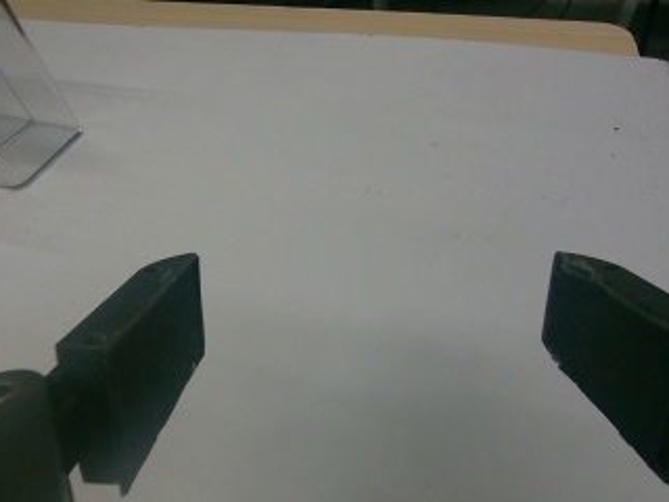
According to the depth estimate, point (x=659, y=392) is 7.1 centimeters from the camera.
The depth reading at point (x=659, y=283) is 18.8 centimeters.
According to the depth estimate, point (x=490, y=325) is 18.1 centimeters from the camera.
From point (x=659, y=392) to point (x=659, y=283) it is 14.4 centimeters.
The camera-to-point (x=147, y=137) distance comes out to 27.8 centimeters.
